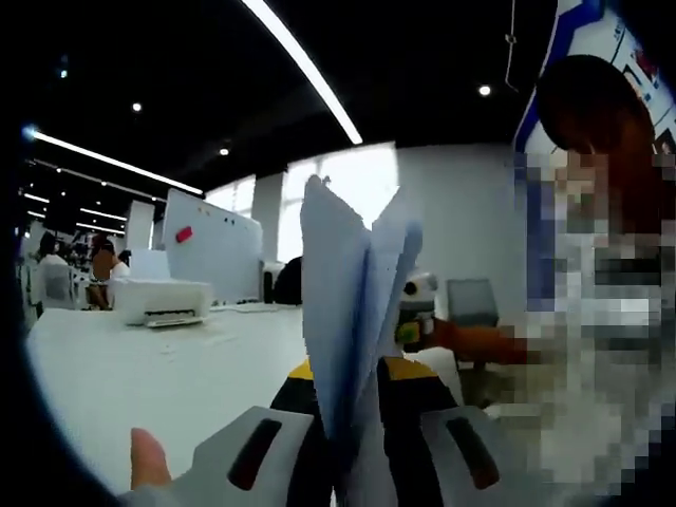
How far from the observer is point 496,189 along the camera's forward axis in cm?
223.7

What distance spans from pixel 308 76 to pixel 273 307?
1.880m

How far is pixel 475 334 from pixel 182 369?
0.569 m

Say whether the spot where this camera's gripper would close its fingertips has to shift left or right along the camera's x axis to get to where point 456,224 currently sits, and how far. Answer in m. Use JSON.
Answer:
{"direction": "right", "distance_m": 1.142}

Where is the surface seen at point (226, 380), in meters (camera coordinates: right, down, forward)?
(-0.223, 0.215, 0.286)

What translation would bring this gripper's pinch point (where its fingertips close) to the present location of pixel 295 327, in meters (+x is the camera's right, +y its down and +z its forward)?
(-0.221, 0.212, 0.625)

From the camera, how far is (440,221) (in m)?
2.439

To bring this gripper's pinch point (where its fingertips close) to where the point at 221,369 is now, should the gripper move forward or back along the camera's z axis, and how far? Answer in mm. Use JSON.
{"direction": "forward", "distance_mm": 203}

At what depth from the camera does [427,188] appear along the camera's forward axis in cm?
255.1

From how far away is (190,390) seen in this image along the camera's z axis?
22.0 centimetres

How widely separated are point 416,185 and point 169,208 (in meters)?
2.539

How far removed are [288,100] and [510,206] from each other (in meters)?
2.926

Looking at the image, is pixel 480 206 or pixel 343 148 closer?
pixel 480 206

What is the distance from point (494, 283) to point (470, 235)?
61.7 centimetres

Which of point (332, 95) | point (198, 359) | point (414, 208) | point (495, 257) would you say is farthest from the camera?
point (414, 208)

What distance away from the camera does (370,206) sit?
279.5 cm

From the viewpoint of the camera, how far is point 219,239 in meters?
1.209

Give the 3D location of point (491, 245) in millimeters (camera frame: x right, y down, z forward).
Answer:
(1511, -103, 2188)

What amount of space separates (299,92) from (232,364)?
8.773 ft

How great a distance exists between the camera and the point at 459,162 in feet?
8.026

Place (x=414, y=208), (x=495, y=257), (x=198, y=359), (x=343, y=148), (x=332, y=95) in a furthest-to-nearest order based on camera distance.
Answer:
(x=343, y=148)
(x=414, y=208)
(x=495, y=257)
(x=332, y=95)
(x=198, y=359)

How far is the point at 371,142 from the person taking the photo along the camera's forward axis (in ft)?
9.605

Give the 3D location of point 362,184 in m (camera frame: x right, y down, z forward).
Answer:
(0.072, -0.939, 2.879)

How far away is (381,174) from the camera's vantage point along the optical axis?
9.204 ft

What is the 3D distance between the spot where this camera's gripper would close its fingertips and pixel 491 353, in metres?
0.364

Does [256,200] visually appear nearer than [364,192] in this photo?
No

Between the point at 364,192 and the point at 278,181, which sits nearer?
the point at 364,192
